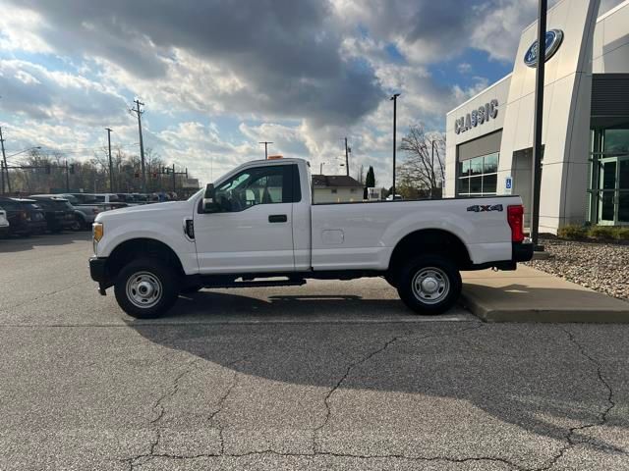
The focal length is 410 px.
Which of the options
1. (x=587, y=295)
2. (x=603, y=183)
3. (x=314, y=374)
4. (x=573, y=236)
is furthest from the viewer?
(x=603, y=183)

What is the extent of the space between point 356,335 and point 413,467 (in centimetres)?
246

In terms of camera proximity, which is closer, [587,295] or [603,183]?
[587,295]

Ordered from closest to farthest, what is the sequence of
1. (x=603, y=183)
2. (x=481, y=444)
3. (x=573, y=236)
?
(x=481, y=444)
(x=573, y=236)
(x=603, y=183)

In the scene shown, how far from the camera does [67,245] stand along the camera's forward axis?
15.2m

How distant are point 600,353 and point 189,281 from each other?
4.98m

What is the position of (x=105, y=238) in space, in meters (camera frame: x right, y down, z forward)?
(-2.83, 0.05, 5.62)

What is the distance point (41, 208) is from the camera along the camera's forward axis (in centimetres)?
1839

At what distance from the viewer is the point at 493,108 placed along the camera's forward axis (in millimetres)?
23125

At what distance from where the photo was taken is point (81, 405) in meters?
3.41

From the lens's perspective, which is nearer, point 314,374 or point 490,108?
point 314,374

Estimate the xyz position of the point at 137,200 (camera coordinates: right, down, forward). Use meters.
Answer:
(-12.72, -2.50, 29.73)

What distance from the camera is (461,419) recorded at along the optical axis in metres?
3.14

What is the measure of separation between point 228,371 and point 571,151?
14.7 meters

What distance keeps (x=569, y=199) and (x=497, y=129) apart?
378 inches

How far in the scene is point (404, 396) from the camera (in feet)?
11.5

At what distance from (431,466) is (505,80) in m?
23.2

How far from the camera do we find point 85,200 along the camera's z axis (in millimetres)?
25531

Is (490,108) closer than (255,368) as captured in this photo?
No

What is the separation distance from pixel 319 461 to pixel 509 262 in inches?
162

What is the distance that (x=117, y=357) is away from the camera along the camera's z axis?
444 cm

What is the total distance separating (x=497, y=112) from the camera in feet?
74.5

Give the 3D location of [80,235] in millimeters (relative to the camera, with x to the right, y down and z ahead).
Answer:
(-10831, 23, 19156)
